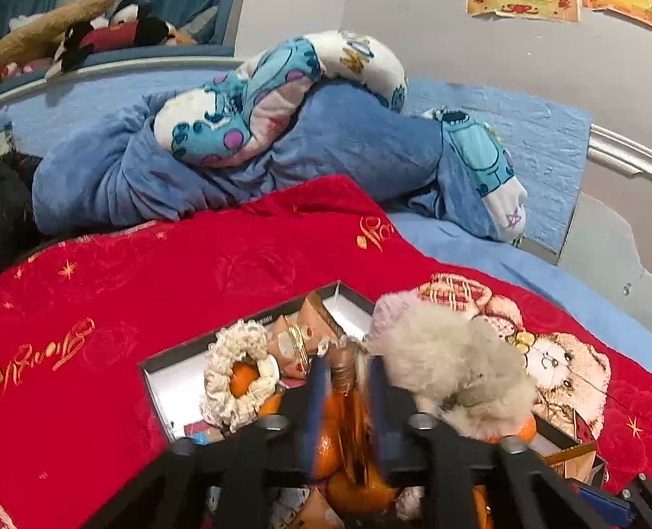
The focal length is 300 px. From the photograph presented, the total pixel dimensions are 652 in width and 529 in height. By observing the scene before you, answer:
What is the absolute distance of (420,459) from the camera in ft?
0.20

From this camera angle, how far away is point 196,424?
0.599 ft

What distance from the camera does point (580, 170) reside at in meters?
0.52

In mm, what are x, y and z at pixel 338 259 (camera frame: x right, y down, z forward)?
(18, -8, 422)

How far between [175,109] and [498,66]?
836 millimetres

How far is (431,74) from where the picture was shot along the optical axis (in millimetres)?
809

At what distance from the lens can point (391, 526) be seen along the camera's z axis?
10.2cm

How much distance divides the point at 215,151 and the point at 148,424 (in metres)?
0.48

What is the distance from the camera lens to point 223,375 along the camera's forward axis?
162mm

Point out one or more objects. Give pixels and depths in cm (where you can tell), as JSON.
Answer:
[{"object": "crochet ring", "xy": [236, 371]}, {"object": "cartoon pillow", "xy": [295, 91], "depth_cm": 51.4}, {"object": "shallow box", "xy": [182, 380], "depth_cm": 20.6}, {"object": "fluffy beige plush", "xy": [453, 366], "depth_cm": 13.1}, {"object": "wall", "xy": [639, 120]}]

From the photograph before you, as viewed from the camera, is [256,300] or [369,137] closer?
[256,300]

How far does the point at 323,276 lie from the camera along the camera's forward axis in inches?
15.22

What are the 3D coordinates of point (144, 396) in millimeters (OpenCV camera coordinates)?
(-159, 109, 206)

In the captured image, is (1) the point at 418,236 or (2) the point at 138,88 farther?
(2) the point at 138,88

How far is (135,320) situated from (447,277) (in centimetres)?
38.0

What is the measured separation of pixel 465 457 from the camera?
55 mm

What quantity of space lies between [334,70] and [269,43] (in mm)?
713

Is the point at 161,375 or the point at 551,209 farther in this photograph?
the point at 551,209
